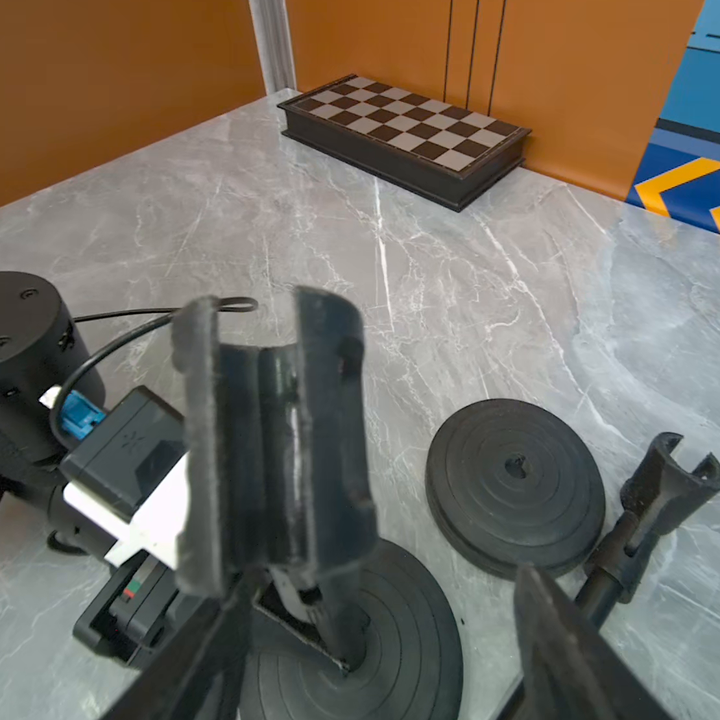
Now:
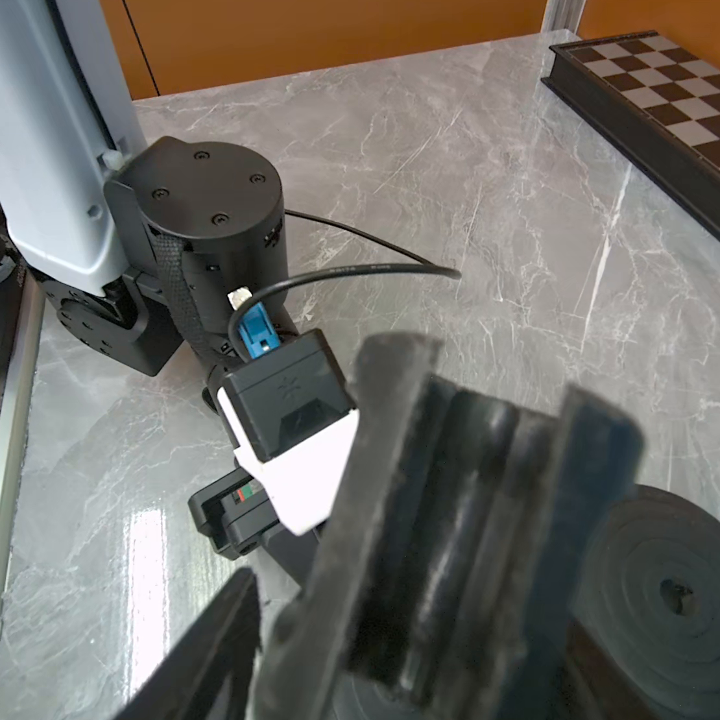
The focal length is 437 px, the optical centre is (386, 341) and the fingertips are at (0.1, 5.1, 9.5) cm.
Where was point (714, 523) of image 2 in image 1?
[522, 404]
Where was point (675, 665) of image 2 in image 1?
[534, 513]
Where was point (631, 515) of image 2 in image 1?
[469, 429]
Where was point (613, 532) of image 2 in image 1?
[462, 447]
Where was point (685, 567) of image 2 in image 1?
[515, 443]
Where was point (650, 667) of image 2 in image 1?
[519, 526]
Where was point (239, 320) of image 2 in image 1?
[59, 415]
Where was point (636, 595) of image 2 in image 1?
[492, 482]
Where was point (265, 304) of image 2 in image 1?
[80, 389]
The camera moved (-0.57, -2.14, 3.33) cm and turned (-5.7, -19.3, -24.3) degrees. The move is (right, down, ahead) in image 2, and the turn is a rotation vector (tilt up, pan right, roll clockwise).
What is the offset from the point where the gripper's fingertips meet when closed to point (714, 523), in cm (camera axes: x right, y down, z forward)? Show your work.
Match in image 1: (522, 404)
Lens distortion: small, but non-square pixels can throw off triangulation
Estimated depth ≈ 23.4 cm
Right of the camera ≈ 17.6 cm
Down from the camera ≈ 9.1 cm
Offset = (right, down, depth) - fingertips = (17.6, 9.1, 23.4) - (0.1, 5.1, 9.5) = (17.5, 4.0, 13.9) cm
If I closed now, would that point be between the fingertips? no
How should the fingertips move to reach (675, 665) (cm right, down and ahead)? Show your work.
Match in image 1: (534, 513)
Lens distortion: small, but non-square pixels can throw off triangulation
Estimated depth ≈ 19.6 cm
Right of the camera ≈ 13.0 cm
Down from the camera ≈ 13.6 cm
Offset = (right, down, depth) - fingertips = (13.0, 13.6, 19.6) - (0.1, 5.1, 9.5) = (12.9, 8.5, 10.1) cm
If I closed now, would that point be between the fingertips? no
